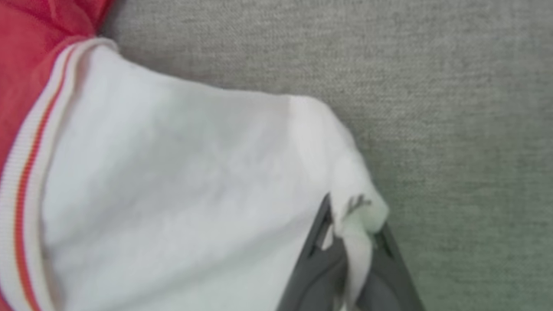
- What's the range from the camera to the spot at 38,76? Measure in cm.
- Roughly 12.3 centimetres.
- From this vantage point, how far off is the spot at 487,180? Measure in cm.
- 9.8 centimetres, roughly.
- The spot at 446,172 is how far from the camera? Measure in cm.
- The spot at 446,172 sits about 10.2 centimetres away.
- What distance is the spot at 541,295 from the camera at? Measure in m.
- About 0.092 metres.
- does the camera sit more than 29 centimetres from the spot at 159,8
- No
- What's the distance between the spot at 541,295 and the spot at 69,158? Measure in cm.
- 13.4 centimetres or so.
